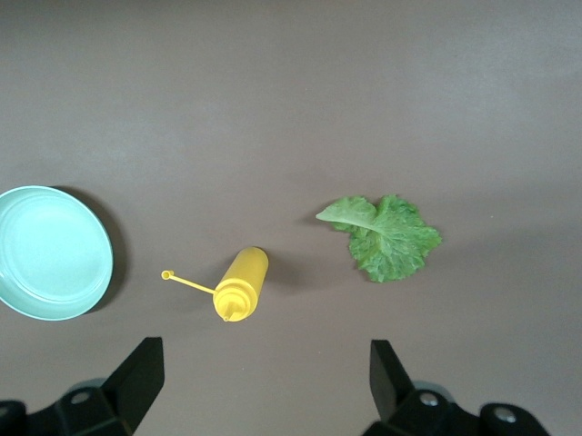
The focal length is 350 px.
Q: If the arm is centered on the bottle located at (237, 285) and needs to be centered on the leaf located at (384, 237), does it move left or right in the camera view?
A: right
Q: Splitting the image with a vertical line between the leaf located at (384, 237) and the bottle located at (237, 285), is the leaf located at (384, 237) in the right or left part?
A: right
